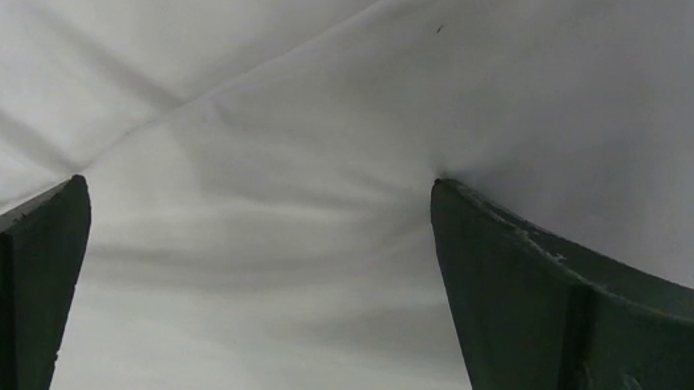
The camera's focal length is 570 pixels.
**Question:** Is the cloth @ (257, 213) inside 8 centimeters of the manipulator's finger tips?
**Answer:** yes

